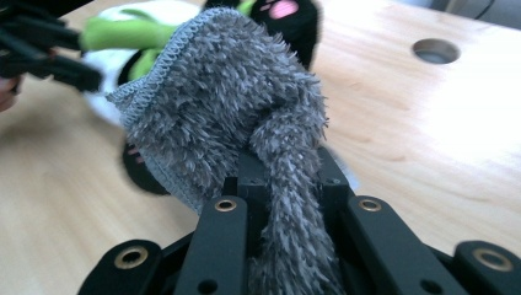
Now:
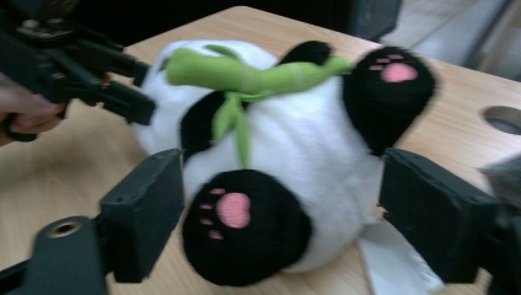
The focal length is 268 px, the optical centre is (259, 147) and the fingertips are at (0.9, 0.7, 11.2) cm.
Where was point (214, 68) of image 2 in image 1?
[126, 30]
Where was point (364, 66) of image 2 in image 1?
[256, 8]
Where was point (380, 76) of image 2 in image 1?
[269, 15]
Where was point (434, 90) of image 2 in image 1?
[317, 19]
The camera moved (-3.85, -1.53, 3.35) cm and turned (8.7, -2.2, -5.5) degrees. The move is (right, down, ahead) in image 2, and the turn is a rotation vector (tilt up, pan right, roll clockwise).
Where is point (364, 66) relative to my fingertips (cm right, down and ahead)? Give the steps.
Match in image 1: (256, 8)
Lens distortion: small
With the camera's turn undone = (256, 8) rotated by (-8.7, 2.2, 5.5) degrees = (277, 57)
Disparity in x = 277 - 364 = -87 px
Pixels from centre = 277 - 259 = 18 px
Depth = (focal length · move right - pixels from centre · move ahead) / disparity = (268 · (-3.85) - 18 · 3.35) / (-87) = (-1031.8 - 60.3) / (-87) = -1092.1 / (-87) = 12.6 cm
Right of the camera = (x - centre x) · depth / focal length = (364 - 259) · 12.6 / 268 = 4.9 cm
Down from the camera = (y - centre y) · depth / focal length = (66 - 147) · 12.6 / 268 = -3.8 cm
From the fingertips = (right, down, depth) - fingertips = (4.9, -3.8, 12.6) - (0.9, 0.7, 11.2) = (4.0, -4.5, 1.4) cm
Is that point where the fingertips would close? no
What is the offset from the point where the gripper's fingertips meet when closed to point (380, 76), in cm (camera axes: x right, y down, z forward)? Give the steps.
Match in image 1: (269, 15)
Lens distortion: small
With the camera's turn undone = (269, 15) rotated by (-8.7, 2.2, 5.5) degrees = (288, 64)
Disparity in x = 288 - 380 = -92 px
Pixels from centre = 288 - 259 = 29 px
Depth = (focal length · move right - pixels from centre · move ahead) / disparity = (268 · (-3.85) - 29 · 3.35) / (-92) = (-1031.8 - 97.15) / (-92) = -1128.95 / (-92) = 12.3 cm
Right of the camera = (x - centre x) · depth / focal length = (380 - 259) · 12.3 / 268 = 5.6 cm
Down from the camera = (y - centre y) · depth / focal length = (76 - 147) · 12.3 / 268 = -3.3 cm
From the fingertips = (right, down, depth) - fingertips = (5.6, -3.3, 12.3) - (0.9, 0.7, 11.2) = (4.7, -4.0, 1.1) cm
Is that point where the fingertips would close? no
